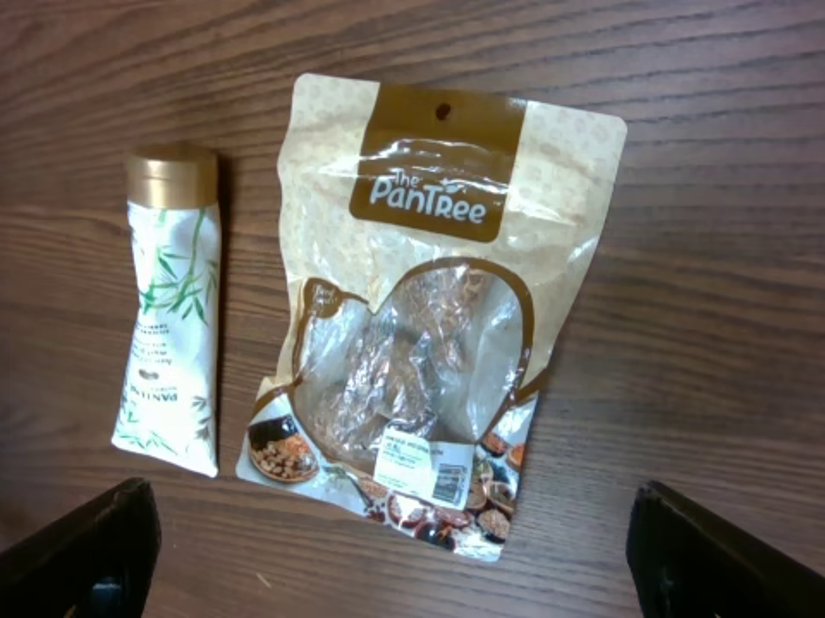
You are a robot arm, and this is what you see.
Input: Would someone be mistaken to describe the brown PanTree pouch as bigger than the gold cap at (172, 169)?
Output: no
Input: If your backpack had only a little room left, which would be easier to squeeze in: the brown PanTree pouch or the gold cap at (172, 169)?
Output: the gold cap
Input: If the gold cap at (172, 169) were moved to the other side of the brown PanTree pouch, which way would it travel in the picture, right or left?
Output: right
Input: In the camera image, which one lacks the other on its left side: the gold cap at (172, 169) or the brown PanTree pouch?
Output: the gold cap
